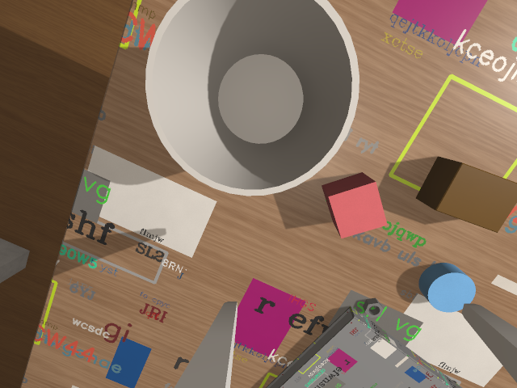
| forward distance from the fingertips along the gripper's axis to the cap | 4.0 in |
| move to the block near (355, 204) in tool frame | right by 1.2 in, then up by 0.0 in, then forward by 3.7 in |
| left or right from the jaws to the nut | right |
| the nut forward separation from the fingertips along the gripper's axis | 4.5 in |
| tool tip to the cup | 5.9 in |
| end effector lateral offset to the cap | right by 4.2 in |
